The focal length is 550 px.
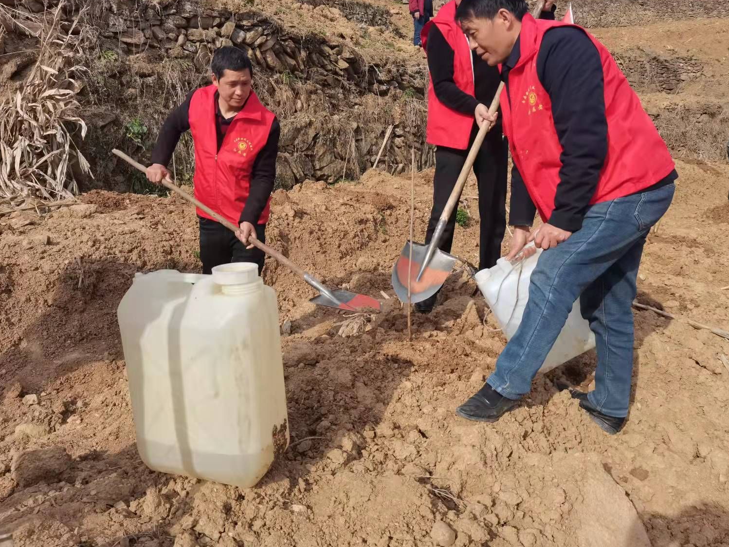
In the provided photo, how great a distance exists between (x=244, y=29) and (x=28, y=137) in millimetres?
3335

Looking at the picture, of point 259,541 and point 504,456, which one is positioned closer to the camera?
point 259,541

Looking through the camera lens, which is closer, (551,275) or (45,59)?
(551,275)

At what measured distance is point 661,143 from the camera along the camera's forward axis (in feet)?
6.78

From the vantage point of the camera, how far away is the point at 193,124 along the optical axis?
2931 mm

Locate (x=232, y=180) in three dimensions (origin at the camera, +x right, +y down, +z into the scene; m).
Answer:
(-0.71, -0.50, 2.95)

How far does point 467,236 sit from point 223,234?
3504 mm

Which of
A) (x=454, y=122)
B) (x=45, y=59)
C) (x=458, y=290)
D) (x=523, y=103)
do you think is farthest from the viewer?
(x=45, y=59)

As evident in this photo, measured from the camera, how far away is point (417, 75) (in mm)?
8817

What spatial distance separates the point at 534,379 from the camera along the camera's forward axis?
9.02 ft

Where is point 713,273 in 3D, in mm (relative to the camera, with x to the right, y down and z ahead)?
(3081, -5, 4832)

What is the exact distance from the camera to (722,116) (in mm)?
11838

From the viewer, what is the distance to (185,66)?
6.43 meters

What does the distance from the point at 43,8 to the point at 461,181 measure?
5.26 m

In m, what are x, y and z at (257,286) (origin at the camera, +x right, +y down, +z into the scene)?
(-0.34, 0.04, 1.72)

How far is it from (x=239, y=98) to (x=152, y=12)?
15.1 feet

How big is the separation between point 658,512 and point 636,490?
0.35ft

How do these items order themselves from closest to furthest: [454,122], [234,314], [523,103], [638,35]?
[234,314], [523,103], [454,122], [638,35]

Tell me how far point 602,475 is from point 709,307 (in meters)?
2.33

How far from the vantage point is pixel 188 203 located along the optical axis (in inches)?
203

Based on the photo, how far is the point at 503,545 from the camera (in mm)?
1880

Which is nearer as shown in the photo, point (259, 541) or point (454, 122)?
point (259, 541)

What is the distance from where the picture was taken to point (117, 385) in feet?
10.2
